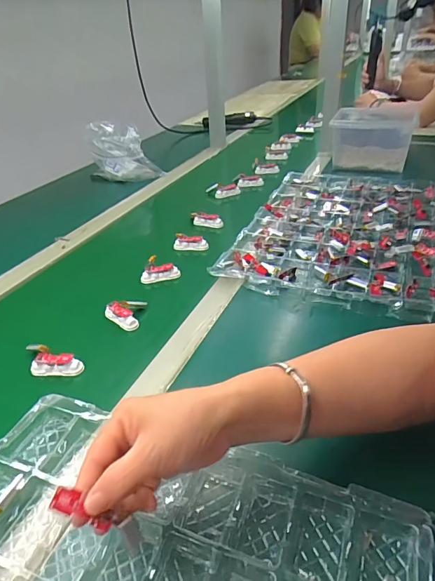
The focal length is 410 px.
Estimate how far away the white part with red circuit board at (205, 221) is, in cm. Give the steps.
Endpoints: (191, 217), (223, 222)
True size ≈ 6.5 cm
Size in the image = √((223 − 191)² + (222 − 217)²) = 32 px
Depth = focal length × true size / size in the image = 410 × 6.5 / 32 = 83.3 cm
